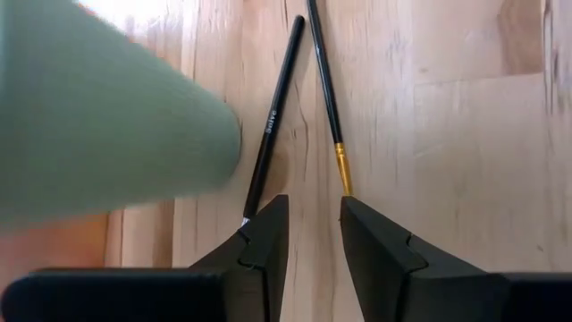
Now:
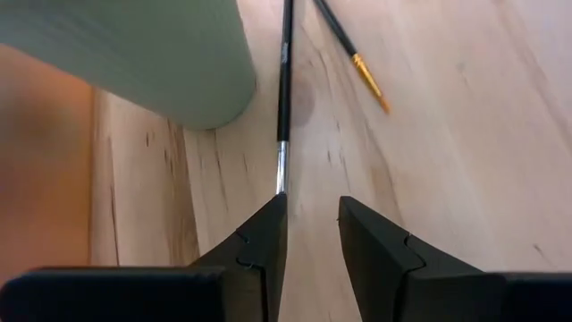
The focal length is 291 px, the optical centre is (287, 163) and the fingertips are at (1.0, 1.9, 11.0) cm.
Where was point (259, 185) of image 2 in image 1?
[224, 231]
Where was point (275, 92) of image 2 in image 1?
[254, 163]
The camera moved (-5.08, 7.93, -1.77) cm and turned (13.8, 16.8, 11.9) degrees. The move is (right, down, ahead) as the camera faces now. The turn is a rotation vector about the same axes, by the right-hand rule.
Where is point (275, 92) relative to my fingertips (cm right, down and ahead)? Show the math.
Same point in image 1: (254, 163)
Lens distortion: small
Without the rotation = (254, 163) rotated by (-13.8, -16.8, -11.9) degrees = (168, 255)
Shift in y = 255 - 92 = 163 px
Pixels from centre = 255 - 163 = 92 px
Depth = (focal length · move down - pixels from centre · move ahead) / shift = (291 · 7.93 - 92 · (-1.77)) / 163 = (2307.63 - (-162.84)) / 163 = 2470.47 / 163 = 15.2 cm
Right of the camera = (x - centre x) · depth / focal length = (275 - 287) · 15.2 / 291 = -0.6 cm
Down from the camera = (y - centre y) · depth / focal length = (92 - 163) · 15.2 / 291 = -3.7 cm
Offset = (right, down, depth) - fingertips = (-0.6, -3.7, 15.2) - (1.0, 1.9, 11.0) = (-1.6, -5.6, 4.2) cm
Between the fingers? no
